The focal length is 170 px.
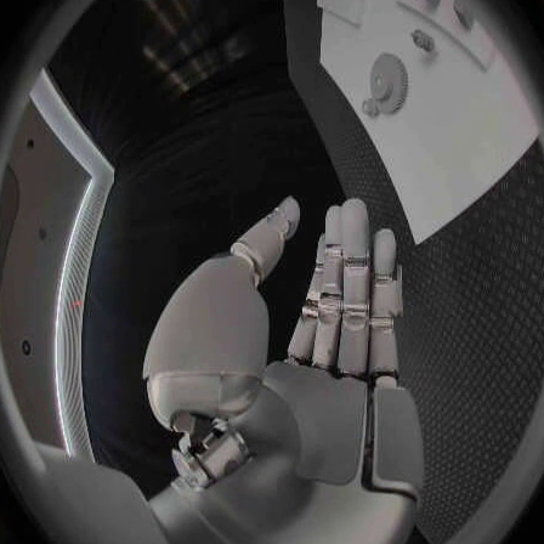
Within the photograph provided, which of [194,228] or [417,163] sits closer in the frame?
[417,163]

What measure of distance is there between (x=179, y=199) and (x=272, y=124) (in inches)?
24.50

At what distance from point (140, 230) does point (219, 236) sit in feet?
2.016

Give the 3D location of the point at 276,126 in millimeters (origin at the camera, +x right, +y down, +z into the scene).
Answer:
(17, -629, 765)

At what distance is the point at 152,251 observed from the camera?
2.545 feet

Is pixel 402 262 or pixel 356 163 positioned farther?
pixel 356 163

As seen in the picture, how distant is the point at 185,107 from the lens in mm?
942

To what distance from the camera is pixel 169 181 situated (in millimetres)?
893

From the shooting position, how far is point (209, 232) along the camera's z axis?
0.729m

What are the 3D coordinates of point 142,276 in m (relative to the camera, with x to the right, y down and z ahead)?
(-0.705, 0.020, 0.747)

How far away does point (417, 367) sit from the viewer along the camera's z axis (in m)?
0.171

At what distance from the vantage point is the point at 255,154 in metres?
0.750

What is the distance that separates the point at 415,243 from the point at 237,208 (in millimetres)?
673

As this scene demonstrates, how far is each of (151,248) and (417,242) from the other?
1063mm

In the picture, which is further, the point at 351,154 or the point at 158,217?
the point at 158,217

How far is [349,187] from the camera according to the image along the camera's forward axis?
300 mm

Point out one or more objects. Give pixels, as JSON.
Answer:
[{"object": "gear", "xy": [386, 77]}]

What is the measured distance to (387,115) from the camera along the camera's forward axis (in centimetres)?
13.8
